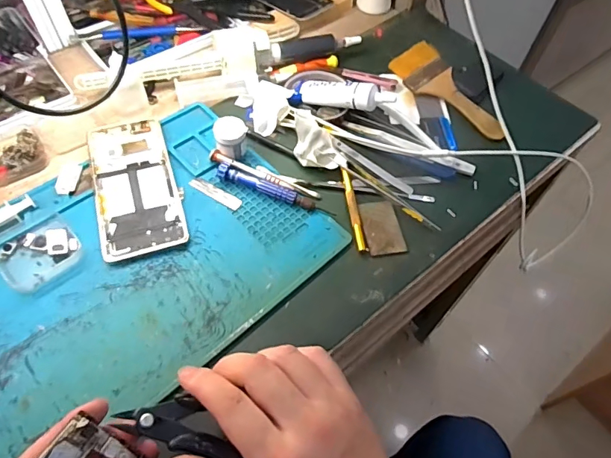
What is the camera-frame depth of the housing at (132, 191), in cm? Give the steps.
Edge pixels: (124, 123), (147, 255)
True size across the line of sight ≈ 13.2 cm
Size in pixels = √((147 - 124)² + (255 - 123)²) = 134 px
Focal length ≈ 460 px
Depth = focal length × true size / size in pixels = 460 × 13.2 / 134 = 45.3 cm
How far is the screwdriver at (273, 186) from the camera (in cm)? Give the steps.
Edge pixels: (216, 168), (316, 206)
True size across the line of sight ≈ 10.6 cm
Size in pixels = √((316 - 216)² + (206 - 168)²) = 107 px
Depth = focal length × true size / size in pixels = 460 × 10.6 / 107 = 45.6 cm
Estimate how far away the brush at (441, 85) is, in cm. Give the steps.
Edge pixels: (404, 51), (498, 141)
True size across the line of sight ≈ 15.9 cm
Size in pixels = √((498 - 404)² + (141 - 51)²) = 130 px
Depth = focal length × true size / size in pixels = 460 × 15.9 / 130 = 56.3 cm
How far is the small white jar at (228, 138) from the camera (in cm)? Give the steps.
Edge pixels: (231, 115), (232, 159)
True size across the line of sight ≈ 4.5 cm
Size in pixels = √((232 - 231)² + (159 - 115)²) = 44 px
Depth = focal length × true size / size in pixels = 460 × 4.5 / 44 = 47.0 cm
